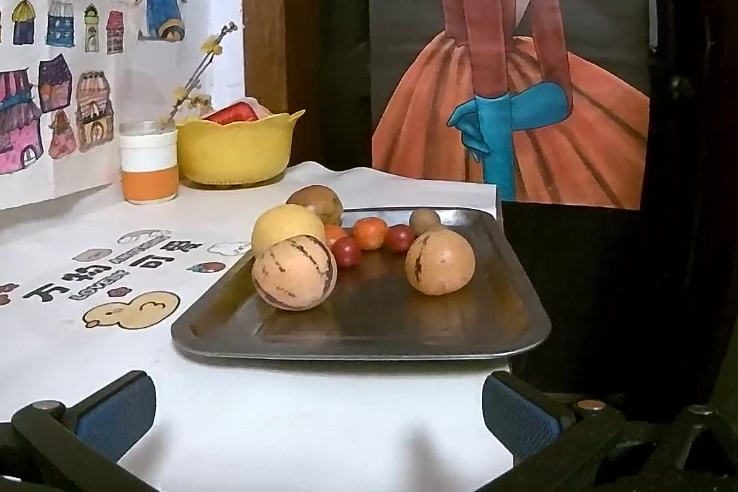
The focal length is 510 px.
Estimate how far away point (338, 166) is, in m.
1.080
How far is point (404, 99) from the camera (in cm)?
99.7
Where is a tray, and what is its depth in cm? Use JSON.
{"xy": [374, 317], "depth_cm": 30.4}
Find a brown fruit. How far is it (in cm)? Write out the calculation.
Pixel: (438, 259)
Opposite edges: (406, 269), (474, 255)
Apparent size = sqrt((474 - 406)^2 + (269 - 255)^2) = 69 px
Actual size ≈ 4.6 cm
Distance from the camera = focal length * actual size / apparent size = 510 * 4.6 / 69 = 34.0 cm
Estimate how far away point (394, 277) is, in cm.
36.9
